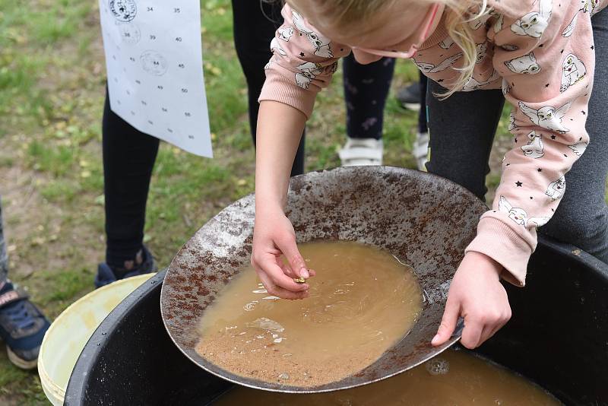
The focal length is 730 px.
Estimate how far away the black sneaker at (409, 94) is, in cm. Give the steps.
Opposite edges: (414, 81), (414, 111)
Actual size across the view ≈ 11.3 cm
Size in pixels = 111 - 81 = 30 px
Distance = focal length · actual size / size in pixels = 730 · 11.3 / 30 = 275.0 cm
